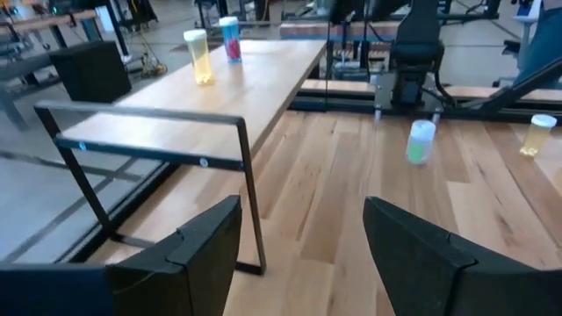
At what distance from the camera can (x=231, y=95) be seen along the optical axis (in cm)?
31.9

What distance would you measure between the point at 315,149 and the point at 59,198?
195.3 cm

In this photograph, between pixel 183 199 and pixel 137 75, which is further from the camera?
pixel 137 75

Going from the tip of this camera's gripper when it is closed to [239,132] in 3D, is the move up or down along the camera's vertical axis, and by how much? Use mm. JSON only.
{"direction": "up", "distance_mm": 38}

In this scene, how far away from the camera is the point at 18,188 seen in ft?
6.162

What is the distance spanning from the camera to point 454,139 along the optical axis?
0.479 m

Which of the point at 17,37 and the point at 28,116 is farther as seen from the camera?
the point at 28,116

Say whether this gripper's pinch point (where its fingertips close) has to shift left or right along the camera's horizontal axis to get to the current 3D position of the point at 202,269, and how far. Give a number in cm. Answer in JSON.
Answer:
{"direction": "left", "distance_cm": 2.8}

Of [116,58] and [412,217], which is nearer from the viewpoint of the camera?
[412,217]

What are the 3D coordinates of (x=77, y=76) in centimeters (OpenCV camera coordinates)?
(-183.3, -74.6, 251.6)

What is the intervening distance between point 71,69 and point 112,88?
0.385 metres

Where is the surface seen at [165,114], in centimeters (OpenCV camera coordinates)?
(-8.6, -3.4, 20.9)

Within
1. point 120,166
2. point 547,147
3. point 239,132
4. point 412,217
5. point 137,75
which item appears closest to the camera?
point 412,217

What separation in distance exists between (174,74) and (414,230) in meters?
0.401

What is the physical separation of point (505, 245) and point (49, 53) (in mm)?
3310

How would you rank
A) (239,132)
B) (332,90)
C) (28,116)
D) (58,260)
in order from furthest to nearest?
(28,116) → (332,90) → (58,260) → (239,132)

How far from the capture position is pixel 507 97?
0.495m

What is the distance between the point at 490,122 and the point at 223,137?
51.5 cm

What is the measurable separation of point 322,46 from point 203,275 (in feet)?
1.556

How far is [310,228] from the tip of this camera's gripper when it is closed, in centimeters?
23.9

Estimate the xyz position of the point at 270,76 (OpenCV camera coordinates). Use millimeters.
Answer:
(-15, -107, 364)

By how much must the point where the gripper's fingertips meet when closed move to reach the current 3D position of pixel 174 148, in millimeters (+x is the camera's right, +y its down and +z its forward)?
(-98, -28, 120)

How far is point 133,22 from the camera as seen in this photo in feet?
12.974

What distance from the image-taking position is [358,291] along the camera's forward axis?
0.886 ft

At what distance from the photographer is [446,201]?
1.184ft

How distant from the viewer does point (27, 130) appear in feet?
8.404

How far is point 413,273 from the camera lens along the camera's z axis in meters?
0.075
